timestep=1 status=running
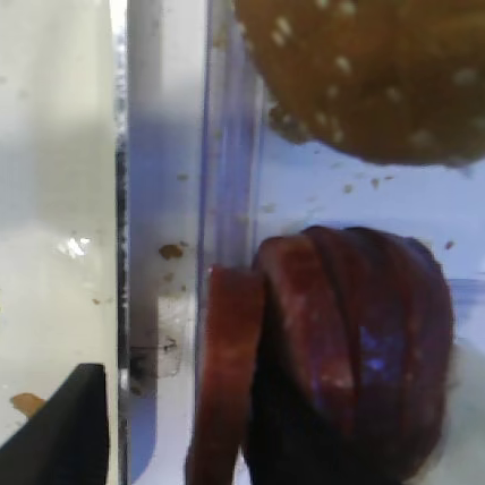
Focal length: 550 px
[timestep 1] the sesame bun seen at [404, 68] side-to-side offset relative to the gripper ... right by 0.030 meters
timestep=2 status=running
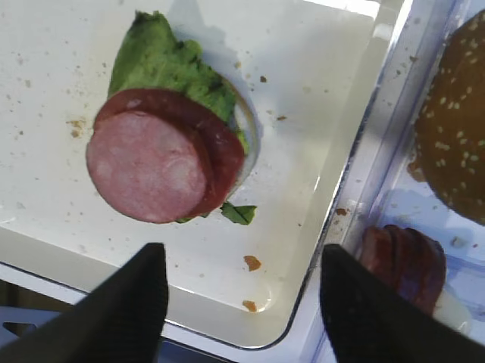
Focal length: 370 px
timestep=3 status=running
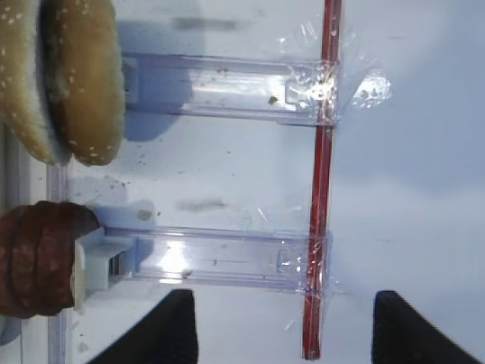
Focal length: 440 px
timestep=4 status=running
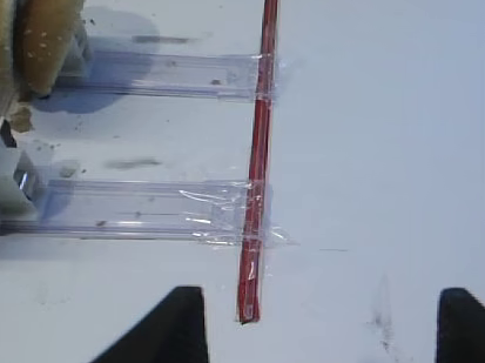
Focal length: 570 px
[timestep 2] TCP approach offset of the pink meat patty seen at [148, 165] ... 0.078 meters
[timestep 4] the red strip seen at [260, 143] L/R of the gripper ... left
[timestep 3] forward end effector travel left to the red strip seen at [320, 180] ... 0.165 meters
